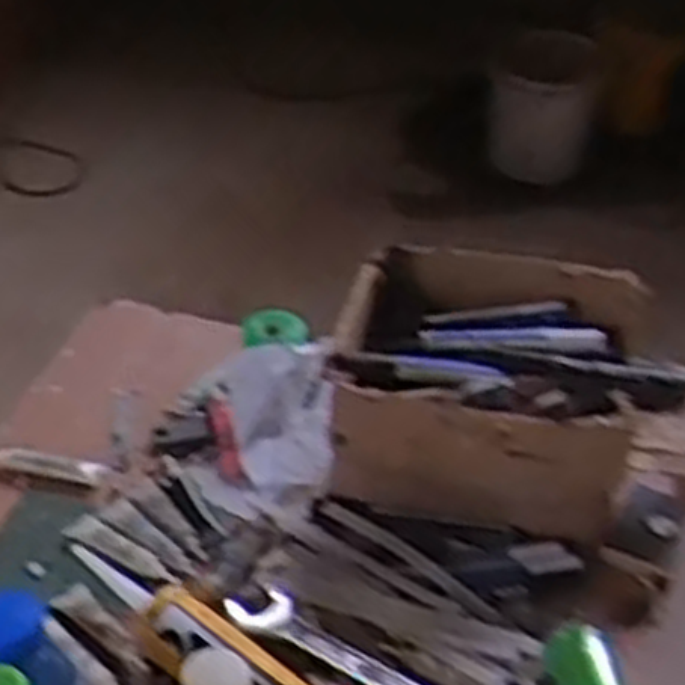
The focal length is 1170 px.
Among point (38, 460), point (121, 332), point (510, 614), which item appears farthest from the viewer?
point (121, 332)

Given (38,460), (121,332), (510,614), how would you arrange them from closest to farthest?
(510,614) < (38,460) < (121,332)

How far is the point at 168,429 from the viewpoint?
41.34 inches

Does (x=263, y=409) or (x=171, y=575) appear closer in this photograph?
(x=171, y=575)

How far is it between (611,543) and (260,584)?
29.6 cm

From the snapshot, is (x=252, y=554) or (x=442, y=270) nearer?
(x=252, y=554)

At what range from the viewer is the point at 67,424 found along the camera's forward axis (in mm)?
1042

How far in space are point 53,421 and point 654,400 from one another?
0.526 metres

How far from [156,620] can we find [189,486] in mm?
205

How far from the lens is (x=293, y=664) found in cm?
81.6

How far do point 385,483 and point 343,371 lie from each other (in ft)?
0.368

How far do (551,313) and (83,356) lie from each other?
1.469 feet

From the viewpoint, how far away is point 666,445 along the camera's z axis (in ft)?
3.129

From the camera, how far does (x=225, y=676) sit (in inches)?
25.91

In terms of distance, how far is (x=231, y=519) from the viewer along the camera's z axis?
3.153ft

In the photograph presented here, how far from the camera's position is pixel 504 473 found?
88.6 cm

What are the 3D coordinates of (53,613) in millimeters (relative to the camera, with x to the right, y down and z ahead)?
(-223, 208, 880)

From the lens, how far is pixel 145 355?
113.2 cm

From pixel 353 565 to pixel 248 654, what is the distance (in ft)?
0.484

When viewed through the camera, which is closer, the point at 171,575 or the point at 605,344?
the point at 171,575

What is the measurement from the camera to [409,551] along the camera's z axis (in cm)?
92.4

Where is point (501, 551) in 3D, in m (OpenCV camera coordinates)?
(0.130, 0.170, 0.950)

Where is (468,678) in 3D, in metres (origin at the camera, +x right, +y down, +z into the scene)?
(0.092, 0.244, 0.839)
